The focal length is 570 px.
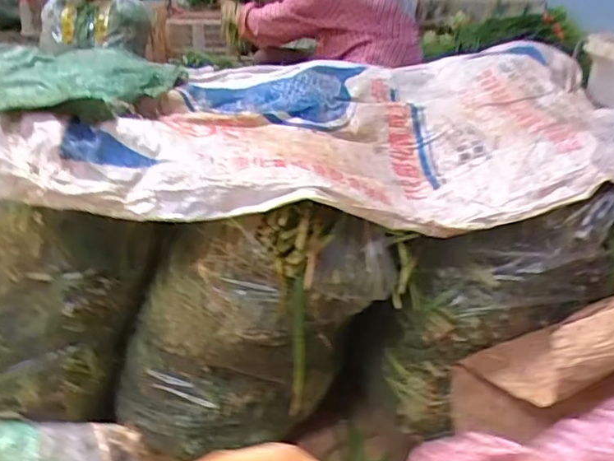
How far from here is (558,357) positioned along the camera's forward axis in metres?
0.642

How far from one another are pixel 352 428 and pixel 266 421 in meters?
0.194

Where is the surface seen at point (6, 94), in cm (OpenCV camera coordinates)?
(-39.5, -17.9, 73.4)

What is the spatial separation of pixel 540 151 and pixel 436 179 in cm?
14.1

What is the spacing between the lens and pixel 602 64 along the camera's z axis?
1036 millimetres

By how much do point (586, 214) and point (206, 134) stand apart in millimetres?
484

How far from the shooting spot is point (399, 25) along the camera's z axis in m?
1.666

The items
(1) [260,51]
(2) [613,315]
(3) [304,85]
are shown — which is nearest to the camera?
(2) [613,315]

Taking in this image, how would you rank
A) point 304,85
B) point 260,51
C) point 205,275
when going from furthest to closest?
point 260,51 > point 304,85 > point 205,275

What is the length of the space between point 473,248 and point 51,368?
61.4 cm

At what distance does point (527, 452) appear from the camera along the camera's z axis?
0.353 m

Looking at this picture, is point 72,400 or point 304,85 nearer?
point 72,400

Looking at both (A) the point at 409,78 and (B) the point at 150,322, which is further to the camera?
(A) the point at 409,78

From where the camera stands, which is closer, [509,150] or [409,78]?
[509,150]

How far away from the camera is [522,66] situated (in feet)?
3.258

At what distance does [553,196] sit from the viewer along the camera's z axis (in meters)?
0.692

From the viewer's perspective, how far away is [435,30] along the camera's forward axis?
2389 mm

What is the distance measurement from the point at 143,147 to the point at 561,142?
1.734 ft

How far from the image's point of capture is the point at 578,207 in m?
0.688

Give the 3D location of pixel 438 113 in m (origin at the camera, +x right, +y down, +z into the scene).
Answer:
(0.207, -0.185, 0.904)

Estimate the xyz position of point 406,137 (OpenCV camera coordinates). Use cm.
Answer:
(15.3, -14.4, 88.2)

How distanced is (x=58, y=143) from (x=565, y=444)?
584mm

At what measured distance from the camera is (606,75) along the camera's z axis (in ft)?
3.378
